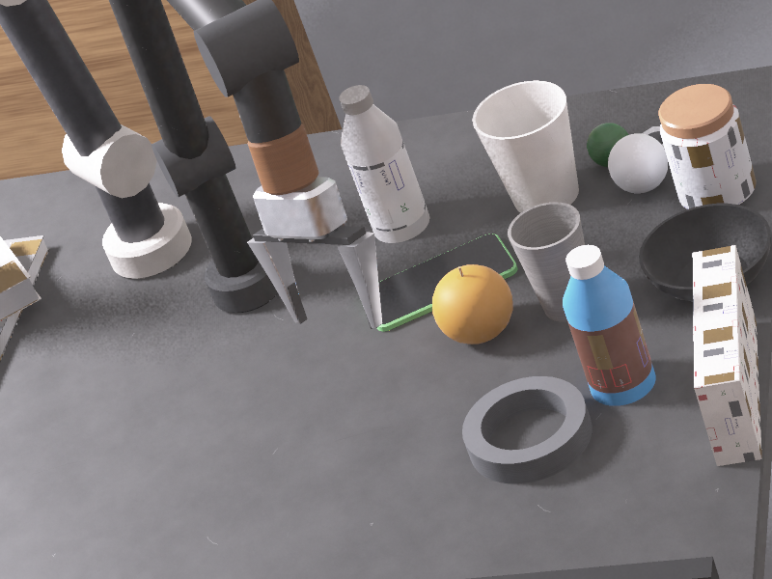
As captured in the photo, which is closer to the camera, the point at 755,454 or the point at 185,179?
the point at 755,454

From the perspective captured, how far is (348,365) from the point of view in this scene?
2.354 metres

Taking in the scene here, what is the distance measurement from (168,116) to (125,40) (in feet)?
0.310

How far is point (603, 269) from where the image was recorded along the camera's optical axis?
2.142 metres

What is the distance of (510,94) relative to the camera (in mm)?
2445

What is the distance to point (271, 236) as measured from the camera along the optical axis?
77.93 inches

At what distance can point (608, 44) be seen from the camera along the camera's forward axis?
4.062 meters

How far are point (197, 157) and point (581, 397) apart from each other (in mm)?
443

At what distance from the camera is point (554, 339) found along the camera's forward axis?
2.296 meters

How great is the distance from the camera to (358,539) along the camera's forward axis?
7.101ft

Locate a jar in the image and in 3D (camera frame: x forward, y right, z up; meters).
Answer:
[705,147], at (2.315, 0.291, 0.129)

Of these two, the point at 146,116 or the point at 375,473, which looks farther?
the point at 146,116

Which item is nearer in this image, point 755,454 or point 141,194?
point 755,454

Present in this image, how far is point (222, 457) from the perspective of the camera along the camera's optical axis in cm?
230.3

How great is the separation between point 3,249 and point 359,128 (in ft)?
1.376

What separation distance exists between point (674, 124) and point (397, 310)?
0.311 m

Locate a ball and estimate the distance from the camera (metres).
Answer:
(604,142), 2.446 metres

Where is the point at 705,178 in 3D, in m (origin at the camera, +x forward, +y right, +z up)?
(2.336, 0.293, 0.102)

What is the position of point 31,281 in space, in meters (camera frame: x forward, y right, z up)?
(2.608, -0.363, 0.008)
